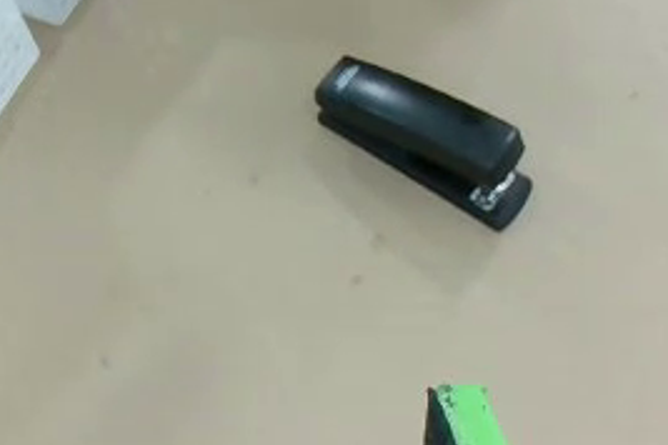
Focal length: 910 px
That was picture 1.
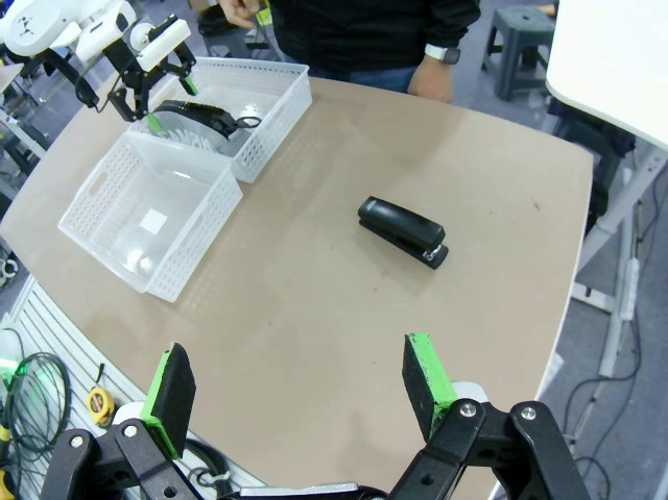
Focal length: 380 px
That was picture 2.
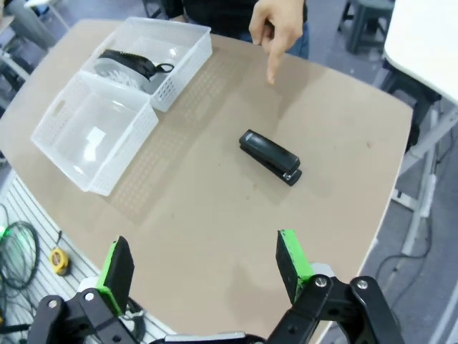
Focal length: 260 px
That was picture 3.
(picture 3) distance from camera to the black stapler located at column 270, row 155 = 40.4 centimeters
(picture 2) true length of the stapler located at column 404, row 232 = 11.9 centimeters
